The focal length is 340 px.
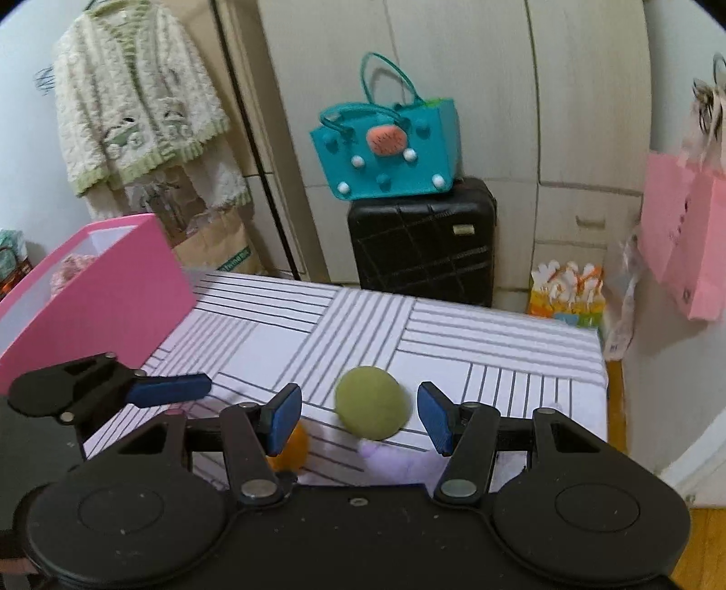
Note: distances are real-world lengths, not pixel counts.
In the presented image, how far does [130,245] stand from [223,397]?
155mm

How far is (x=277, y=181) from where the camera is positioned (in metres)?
1.106

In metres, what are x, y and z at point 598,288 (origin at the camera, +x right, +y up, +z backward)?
(0.678, 0.075, -0.782)

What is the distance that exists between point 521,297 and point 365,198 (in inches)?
24.13

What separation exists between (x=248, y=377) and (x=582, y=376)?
232 mm

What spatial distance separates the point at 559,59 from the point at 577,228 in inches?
18.74

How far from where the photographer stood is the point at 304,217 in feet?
4.080

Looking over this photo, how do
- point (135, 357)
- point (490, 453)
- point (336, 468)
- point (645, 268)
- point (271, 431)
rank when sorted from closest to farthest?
point (490, 453) → point (271, 431) → point (336, 468) → point (135, 357) → point (645, 268)

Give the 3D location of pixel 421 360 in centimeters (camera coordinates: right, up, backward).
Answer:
(4.1, -3.0, -22.1)

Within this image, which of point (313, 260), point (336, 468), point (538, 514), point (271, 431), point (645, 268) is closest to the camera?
point (538, 514)

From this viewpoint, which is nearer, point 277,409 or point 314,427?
point 277,409

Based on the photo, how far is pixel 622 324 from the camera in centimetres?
75.1

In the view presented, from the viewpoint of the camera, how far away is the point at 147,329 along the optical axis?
0.872 feet

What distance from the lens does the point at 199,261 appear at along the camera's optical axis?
40.02 inches

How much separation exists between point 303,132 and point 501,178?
559 mm

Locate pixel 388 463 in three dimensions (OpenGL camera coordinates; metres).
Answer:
(0.016, -0.080, -0.169)

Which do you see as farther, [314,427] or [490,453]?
[314,427]

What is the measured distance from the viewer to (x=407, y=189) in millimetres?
708

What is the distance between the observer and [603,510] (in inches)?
1.70

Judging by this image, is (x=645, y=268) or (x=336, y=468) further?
(x=645, y=268)

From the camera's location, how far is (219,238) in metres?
1.060

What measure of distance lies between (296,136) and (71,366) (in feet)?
2.956

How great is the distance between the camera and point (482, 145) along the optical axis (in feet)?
2.441
